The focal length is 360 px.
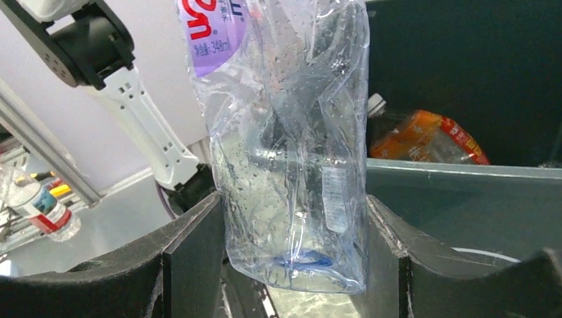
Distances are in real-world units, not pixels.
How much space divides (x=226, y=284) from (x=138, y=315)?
1.811 ft

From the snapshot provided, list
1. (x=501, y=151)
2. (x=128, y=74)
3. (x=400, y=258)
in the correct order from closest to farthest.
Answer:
1. (x=400, y=258)
2. (x=501, y=151)
3. (x=128, y=74)

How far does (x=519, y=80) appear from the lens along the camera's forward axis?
383 mm

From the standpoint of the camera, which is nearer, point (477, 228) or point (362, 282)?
point (362, 282)

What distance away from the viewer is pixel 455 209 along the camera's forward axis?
207 mm

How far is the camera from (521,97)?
395 millimetres

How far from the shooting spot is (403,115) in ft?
1.482

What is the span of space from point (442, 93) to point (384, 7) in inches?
5.10

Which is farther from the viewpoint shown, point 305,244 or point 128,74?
point 128,74

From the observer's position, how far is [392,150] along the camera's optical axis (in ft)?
1.482

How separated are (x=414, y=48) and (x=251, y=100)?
13.49 inches

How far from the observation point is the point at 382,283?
9.6 centimetres

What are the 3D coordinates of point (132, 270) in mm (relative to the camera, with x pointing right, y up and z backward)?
(-29, -22, -72)

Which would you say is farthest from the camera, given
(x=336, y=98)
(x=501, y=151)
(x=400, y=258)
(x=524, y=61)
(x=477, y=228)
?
(x=501, y=151)

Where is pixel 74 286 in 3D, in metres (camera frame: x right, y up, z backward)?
(-0.029, -0.018, -0.052)

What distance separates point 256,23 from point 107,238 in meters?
0.766

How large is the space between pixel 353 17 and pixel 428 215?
15.2 cm

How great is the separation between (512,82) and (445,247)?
39.4 centimetres

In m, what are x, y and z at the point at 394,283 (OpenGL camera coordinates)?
(0.027, -0.030, -0.083)

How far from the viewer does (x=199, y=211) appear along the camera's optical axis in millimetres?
121

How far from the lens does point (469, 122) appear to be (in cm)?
44.0

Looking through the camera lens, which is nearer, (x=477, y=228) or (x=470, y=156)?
(x=477, y=228)

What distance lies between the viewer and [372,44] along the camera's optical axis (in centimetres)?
42.2
